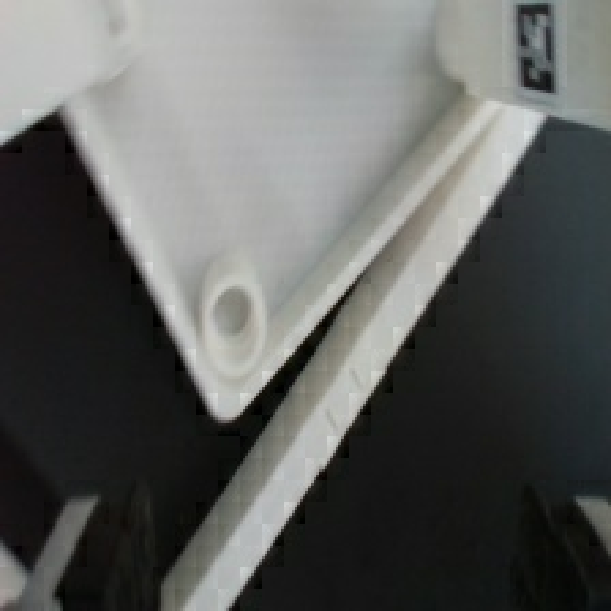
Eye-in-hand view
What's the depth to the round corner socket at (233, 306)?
Depth: 23.6 centimetres.
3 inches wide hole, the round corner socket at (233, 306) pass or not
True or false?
True
